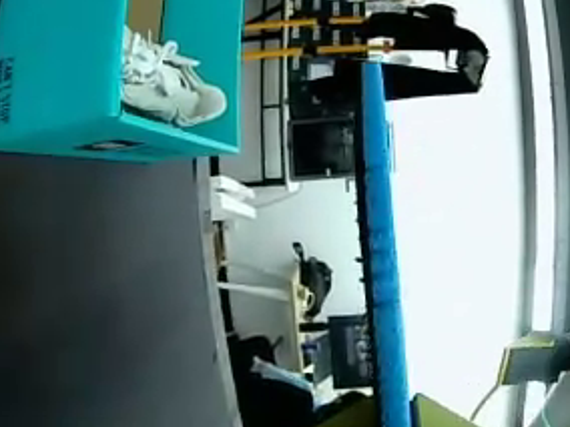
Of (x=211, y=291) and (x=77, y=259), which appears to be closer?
(x=77, y=259)

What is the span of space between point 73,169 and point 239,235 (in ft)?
9.14

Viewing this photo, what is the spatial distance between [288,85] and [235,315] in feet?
5.70

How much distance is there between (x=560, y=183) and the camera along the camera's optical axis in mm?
2552

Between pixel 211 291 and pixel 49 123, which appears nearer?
pixel 49 123

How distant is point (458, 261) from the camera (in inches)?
119.55

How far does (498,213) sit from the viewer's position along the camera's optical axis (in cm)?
299.1

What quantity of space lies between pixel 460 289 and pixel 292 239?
53.61 inches

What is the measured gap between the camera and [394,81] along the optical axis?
2091mm

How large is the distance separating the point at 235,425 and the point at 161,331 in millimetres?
433

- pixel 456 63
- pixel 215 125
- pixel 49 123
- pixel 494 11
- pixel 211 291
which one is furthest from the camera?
pixel 494 11

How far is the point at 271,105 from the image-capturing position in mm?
3089

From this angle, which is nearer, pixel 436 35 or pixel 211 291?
pixel 211 291

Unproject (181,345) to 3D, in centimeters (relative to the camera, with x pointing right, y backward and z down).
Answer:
(-18.6, -68.9, 21.9)

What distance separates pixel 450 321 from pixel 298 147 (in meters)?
1.79

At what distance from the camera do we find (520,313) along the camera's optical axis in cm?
301.2

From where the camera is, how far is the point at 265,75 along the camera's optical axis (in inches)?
121.13

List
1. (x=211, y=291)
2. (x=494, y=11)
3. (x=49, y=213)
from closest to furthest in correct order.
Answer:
(x=49, y=213) → (x=211, y=291) → (x=494, y=11)

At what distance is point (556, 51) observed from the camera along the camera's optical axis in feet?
8.03

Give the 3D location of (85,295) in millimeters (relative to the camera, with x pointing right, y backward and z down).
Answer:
(-227, -428, 84)

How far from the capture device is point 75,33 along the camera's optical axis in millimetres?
258

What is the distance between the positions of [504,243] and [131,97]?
3220 millimetres

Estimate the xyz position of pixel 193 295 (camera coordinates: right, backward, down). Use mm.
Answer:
(-177, -783, 150)
